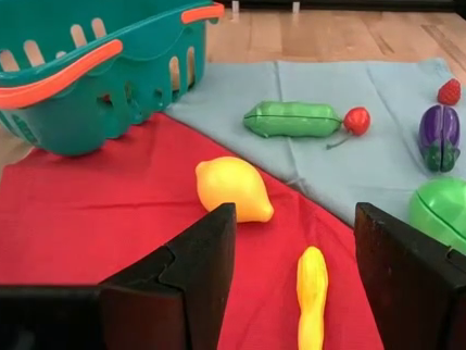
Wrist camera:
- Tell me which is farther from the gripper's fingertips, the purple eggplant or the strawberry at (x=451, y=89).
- The strawberry
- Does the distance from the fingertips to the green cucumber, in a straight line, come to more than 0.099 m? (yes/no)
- Yes
